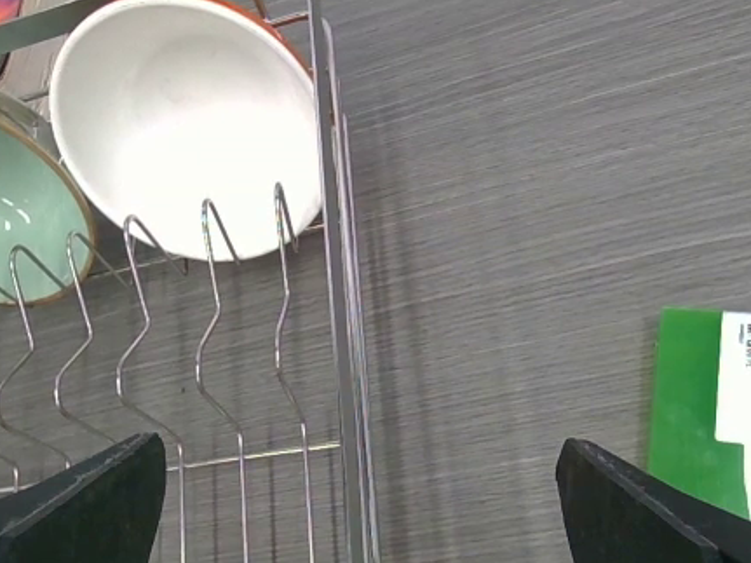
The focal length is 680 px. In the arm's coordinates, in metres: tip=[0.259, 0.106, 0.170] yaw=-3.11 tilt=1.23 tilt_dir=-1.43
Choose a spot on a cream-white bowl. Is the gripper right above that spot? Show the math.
Cream-white bowl: at (180, 96)
Spot straight below the gripper: (474, 532)
Gap right in the image ≈ -0.096 m
Gap up in the image ≈ 0.166 m
Image right, in the arm's axes = (cos(yaw), sin(yaw)) = (cos(-3.11), sin(-3.11)) = (-1.000, -0.032)
Image up, in the arm's axes = (-sin(yaw), cos(yaw)) = (0.032, -1.000)
Move = gap right × image right + gap up × image up = -0.096 × (-1.000, -0.032) + 0.166 × (0.032, -1.000) = (0.101, -0.163) m
Target = tip + move = (0.259, 0.106) + (0.101, -0.163) = (0.360, -0.057) m
Length of the move = √(0.101² + (-0.163)²) = 0.192 m
Lined up (within 0.02 m)? 0.192 ≥ 0.02, so no
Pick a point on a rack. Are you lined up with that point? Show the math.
Rack: at (234, 358)
Spot straight below the gripper: (474, 532)
Gap right in the image ≈ -0.117 m
Gap up in the image ≈ 0.090 m
Image right, in the arm's axes = (cos(yaw), sin(yaw)) = (cos(-3.11), sin(-3.11)) = (-1.000, -0.032)
Image up, in the arm's axes = (-sin(yaw), cos(yaw)) = (0.032, -1.000)
Move = gap right × image right + gap up × image up = -0.117 × (-1.000, -0.032) + 0.090 × (0.032, -1.000) = (0.120, -0.086) m
Target = tip + move = (0.259, 0.106) + (0.120, -0.086) = (0.379, 0.020) m
Length of the move = √(0.120² + (-0.086)²) = 0.148 m
Lined up (within 0.02 m)? 0.148 ≥ 0.02, so no
